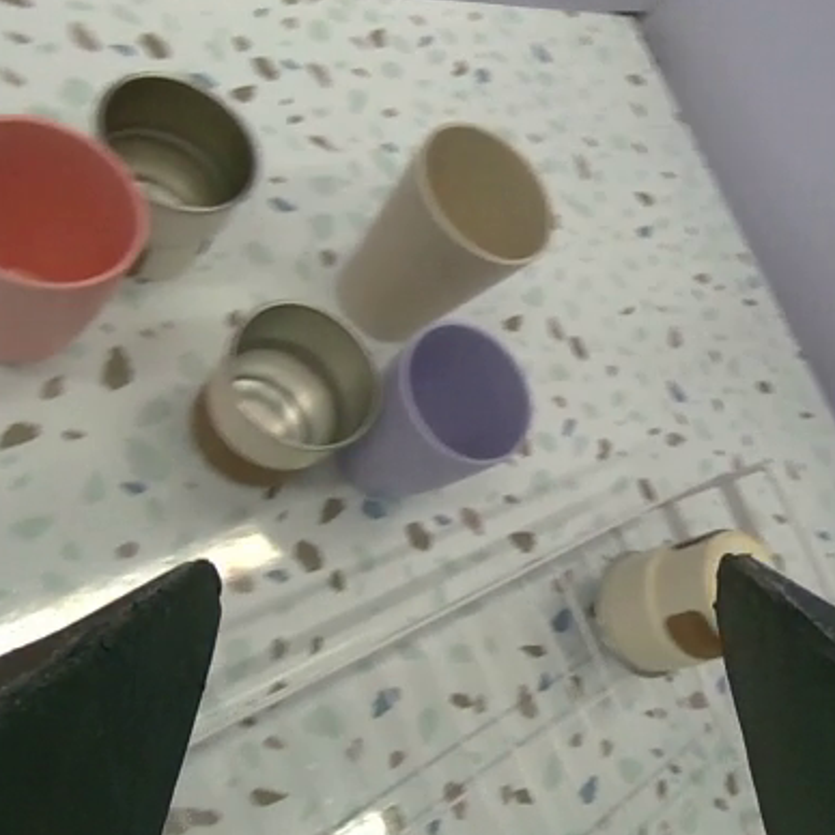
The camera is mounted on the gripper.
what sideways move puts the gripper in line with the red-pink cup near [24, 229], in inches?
8.6 inches to the left
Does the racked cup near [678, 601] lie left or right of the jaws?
right
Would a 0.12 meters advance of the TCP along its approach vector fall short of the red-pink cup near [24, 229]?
yes
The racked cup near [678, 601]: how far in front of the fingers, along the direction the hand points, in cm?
15.4 centimeters
